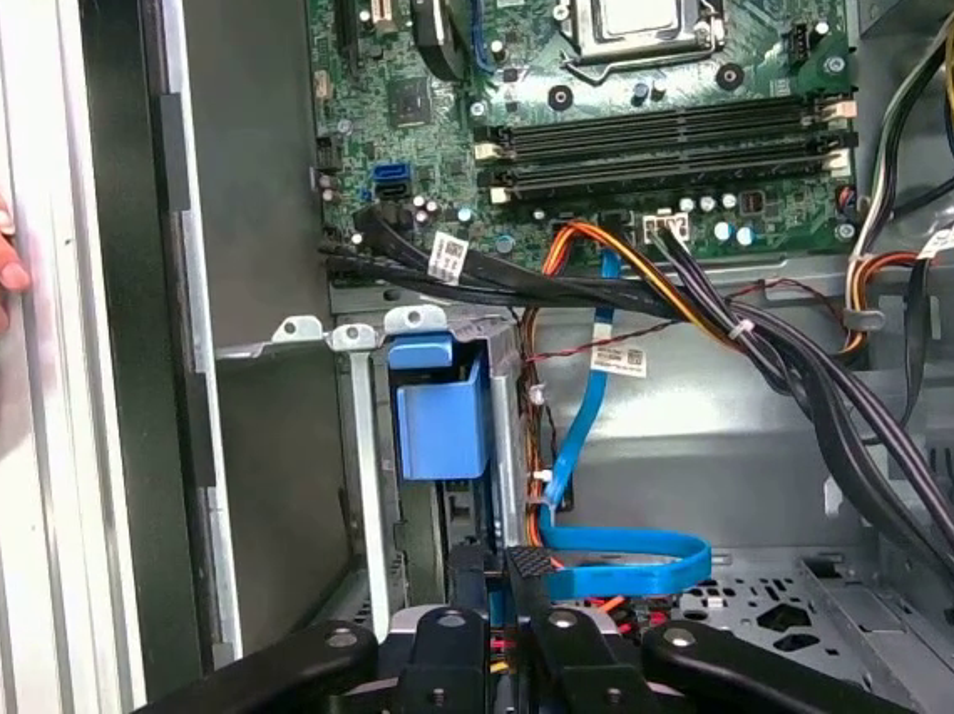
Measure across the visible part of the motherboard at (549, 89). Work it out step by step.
Actual size ~ 24.8 cm
Edges: (312, 89), (852, 89)
Size in the image = 852 - 312 = 540 px
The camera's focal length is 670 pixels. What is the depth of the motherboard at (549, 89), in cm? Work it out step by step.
Depth = focal length * actual size / size in the image = 670 * 24.8 / 540 = 30.8 cm
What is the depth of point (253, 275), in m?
0.251
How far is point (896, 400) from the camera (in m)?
0.236
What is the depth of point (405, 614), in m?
0.120
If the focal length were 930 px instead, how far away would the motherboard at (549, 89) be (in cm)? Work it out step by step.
Depth = focal length * actual size / size in the image = 930 * 24.8 / 540 = 42.7 cm
